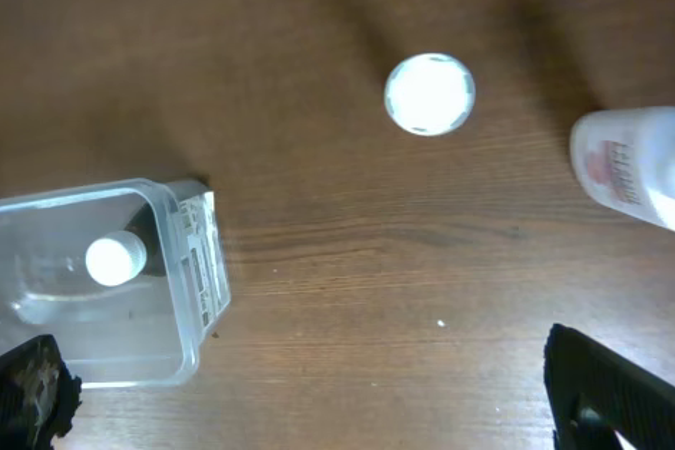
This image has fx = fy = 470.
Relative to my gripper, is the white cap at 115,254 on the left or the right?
The white cap at 115,254? left.
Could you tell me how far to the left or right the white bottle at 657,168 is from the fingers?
Best guess: 17 cm right.
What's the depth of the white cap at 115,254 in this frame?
It's 27 cm away.
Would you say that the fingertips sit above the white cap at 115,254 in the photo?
No.
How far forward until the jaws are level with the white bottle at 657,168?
About 13 cm along the axis.
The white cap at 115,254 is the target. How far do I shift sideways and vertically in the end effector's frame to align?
It's 10 cm left and 8 cm down.
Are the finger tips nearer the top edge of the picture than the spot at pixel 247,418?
Yes.
